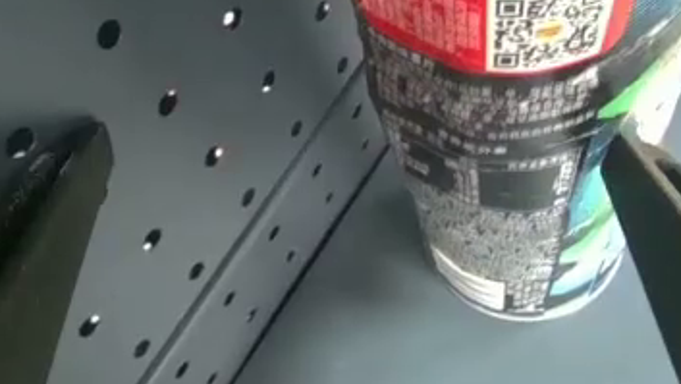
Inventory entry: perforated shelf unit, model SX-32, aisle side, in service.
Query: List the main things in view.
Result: Printed cylindrical container, grey perforated panel, grey shelf surface, dark gripper fingers
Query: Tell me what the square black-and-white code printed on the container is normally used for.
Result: Scanning with a phone or reader
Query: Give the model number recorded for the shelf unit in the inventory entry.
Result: The shelf unit's model number is SX-32.
Query: Can you tell how far the spot at <606, 20> is from the camera? Use centimetres. Number only.
Result: 9
Query: how far the spot at <49, 18> from the back can seen at <517, 64>
Use centimetres. Number only.
Result: 8
Query: Can you tell how far the spot at <558, 330> is from the camera? Use centimetres. Number only.
Result: 22
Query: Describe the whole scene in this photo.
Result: A cylindrical container with a colourful printed wrapper stands on a plain grey shelf, next to a grey panel with rows of round holes. Dark gripper fingers reach in from the left and right edges of the view.
Query: The back can seen at <517, 64> and the spot at <269, 112>: which is further from the camera?
Result: spot at <269, 112>
